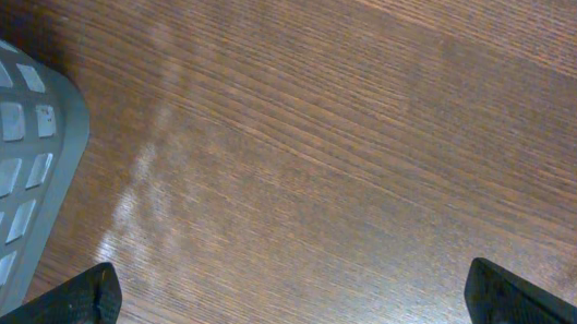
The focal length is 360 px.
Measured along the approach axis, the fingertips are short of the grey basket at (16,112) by 98 millimeters.
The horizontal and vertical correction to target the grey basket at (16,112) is 140 millimeters left and 14 millimeters up.
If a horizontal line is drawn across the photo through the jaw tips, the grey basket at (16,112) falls above it.
